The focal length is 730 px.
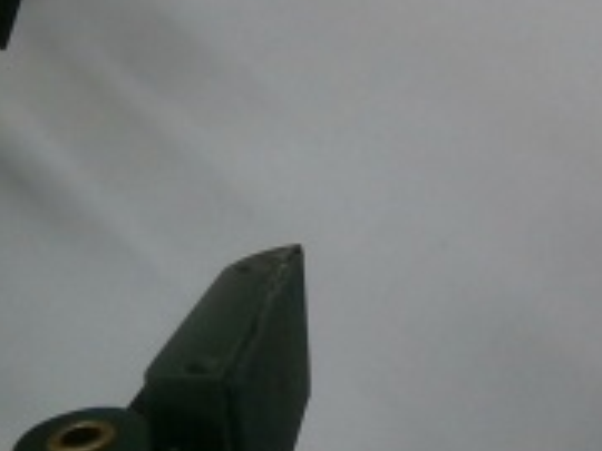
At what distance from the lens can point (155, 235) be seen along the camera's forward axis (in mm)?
237

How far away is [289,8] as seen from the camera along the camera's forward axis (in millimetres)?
290

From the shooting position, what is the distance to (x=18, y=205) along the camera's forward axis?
25.8 centimetres

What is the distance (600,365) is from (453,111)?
10.1 centimetres

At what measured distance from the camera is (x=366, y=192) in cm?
22.8

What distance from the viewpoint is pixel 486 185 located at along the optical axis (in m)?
0.218

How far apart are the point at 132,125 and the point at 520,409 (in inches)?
6.59

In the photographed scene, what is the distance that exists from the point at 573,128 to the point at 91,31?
192 mm

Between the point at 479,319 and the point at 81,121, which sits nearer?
the point at 479,319

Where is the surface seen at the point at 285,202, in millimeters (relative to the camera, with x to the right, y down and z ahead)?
(-4, -7, 233)

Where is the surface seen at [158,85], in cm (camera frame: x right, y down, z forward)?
(-4.9, -5.0, 27.9)

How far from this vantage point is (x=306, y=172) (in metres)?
0.238

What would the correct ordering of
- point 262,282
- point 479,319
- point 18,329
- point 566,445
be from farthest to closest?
point 18,329
point 479,319
point 566,445
point 262,282

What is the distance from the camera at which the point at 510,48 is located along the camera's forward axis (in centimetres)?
25.1

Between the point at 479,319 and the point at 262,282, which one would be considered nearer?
the point at 262,282

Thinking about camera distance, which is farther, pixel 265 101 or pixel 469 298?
pixel 265 101

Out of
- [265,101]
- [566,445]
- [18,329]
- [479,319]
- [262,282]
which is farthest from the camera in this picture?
[265,101]

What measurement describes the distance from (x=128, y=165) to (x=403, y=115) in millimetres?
93

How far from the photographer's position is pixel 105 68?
291 millimetres

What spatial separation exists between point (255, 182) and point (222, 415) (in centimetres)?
17.4

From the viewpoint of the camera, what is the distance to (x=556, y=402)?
0.173 meters

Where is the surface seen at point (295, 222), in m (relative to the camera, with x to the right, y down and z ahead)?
(-0.001, -0.001, 0.227)

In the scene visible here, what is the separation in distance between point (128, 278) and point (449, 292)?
0.316 feet
